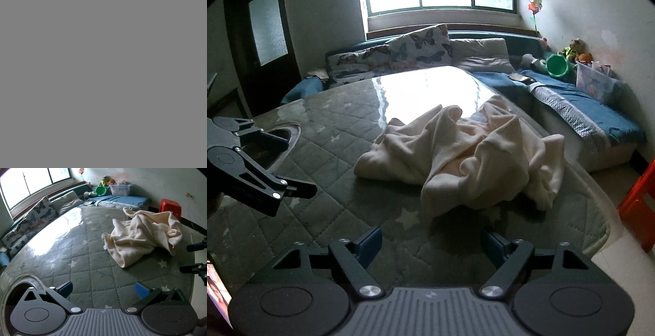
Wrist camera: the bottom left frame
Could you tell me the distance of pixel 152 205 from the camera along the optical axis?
4.806ft

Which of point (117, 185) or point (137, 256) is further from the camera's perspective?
point (117, 185)

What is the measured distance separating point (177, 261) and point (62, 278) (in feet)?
0.939

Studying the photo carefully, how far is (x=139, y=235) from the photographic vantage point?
0.212m

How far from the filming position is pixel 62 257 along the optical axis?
26.0 centimetres

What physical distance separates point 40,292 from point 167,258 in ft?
0.830

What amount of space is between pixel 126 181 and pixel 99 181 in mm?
690

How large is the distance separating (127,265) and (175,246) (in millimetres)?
119

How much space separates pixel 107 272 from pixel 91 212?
0.349 meters

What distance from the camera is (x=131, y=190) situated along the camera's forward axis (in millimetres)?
1389

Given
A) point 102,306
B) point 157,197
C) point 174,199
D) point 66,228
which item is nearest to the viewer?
point 102,306

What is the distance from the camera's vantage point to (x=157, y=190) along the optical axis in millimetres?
1167

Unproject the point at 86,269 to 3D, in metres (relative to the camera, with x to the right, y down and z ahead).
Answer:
(-0.041, 0.025, 0.221)

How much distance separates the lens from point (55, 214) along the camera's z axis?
4.637 feet

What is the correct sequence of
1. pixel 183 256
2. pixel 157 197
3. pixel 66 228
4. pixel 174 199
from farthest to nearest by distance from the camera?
pixel 157 197
pixel 174 199
pixel 66 228
pixel 183 256

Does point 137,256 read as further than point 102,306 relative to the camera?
Yes

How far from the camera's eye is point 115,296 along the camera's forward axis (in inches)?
6.71

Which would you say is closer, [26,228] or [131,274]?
[131,274]

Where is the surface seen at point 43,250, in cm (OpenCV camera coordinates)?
(-22.2, -3.0, 30.4)

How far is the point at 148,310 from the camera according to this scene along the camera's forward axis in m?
0.054

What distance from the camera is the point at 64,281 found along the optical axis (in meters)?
0.208

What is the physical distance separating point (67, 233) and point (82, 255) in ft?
0.488

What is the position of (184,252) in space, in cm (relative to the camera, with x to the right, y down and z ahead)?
(22.8, -1.8, 19.9)
